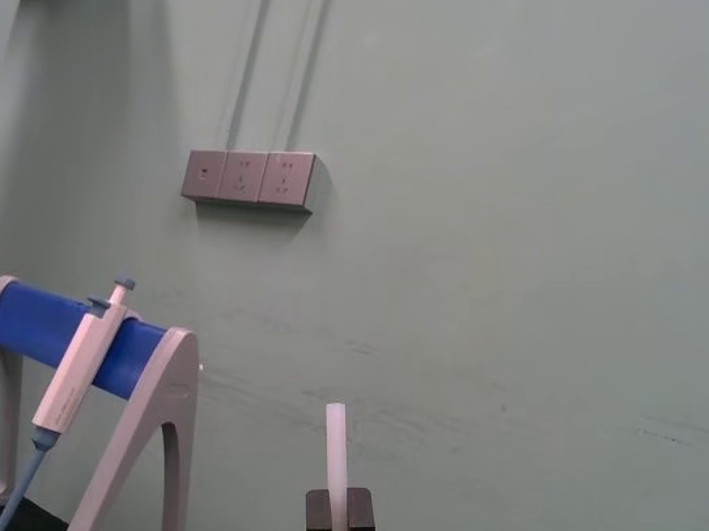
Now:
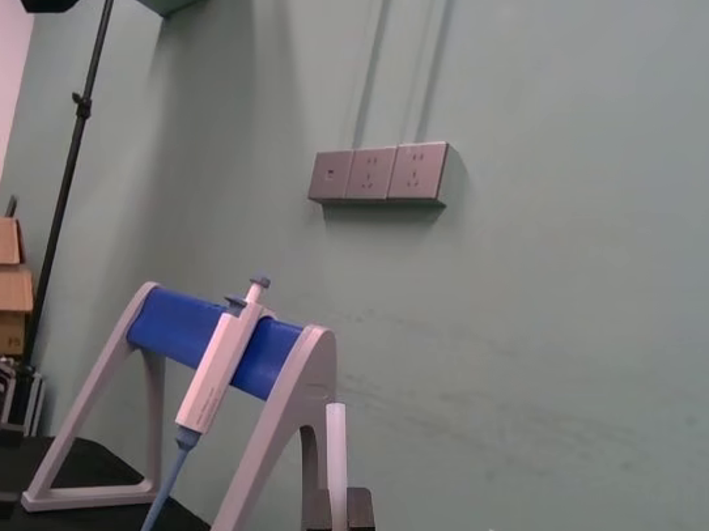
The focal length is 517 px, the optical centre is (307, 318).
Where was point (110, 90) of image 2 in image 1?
out of view
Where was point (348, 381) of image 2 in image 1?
[215, 375]
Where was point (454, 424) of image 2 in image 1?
[314, 416]
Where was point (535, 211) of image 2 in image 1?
[388, 224]
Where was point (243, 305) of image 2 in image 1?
[107, 306]
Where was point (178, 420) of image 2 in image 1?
[35, 421]
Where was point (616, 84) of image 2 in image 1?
[457, 118]
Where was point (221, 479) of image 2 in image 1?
[84, 477]
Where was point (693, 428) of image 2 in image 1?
[504, 416]
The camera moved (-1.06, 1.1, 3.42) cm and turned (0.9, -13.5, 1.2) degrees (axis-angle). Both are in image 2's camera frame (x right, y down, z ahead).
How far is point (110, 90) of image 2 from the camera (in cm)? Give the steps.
In image 1: out of view, so can't triangulate
Depth ≈ 164.8 cm
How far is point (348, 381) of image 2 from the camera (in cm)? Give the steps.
In image 1: (215, 375)
Lens distortion: small
Without the rotation = (215, 375) rotated by (-0.9, 13.5, -1.2) degrees = (339, 383)
Disparity in x = 339 - 348 = -9 px, too small to triangulate
Depth ≈ 85.1 cm
